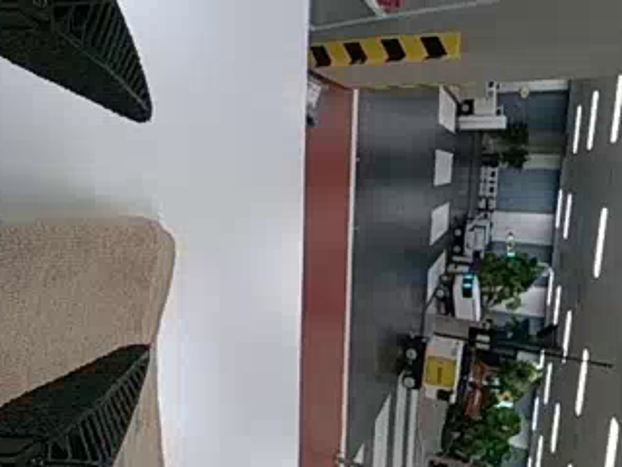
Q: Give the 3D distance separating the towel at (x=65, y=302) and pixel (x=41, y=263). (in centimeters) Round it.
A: 3 cm
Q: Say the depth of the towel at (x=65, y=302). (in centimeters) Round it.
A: 26 cm
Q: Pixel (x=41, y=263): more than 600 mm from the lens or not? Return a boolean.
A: false
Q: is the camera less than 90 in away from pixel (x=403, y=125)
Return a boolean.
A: false
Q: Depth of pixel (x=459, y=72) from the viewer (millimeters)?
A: 2248 mm
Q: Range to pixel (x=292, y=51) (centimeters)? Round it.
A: 49 cm
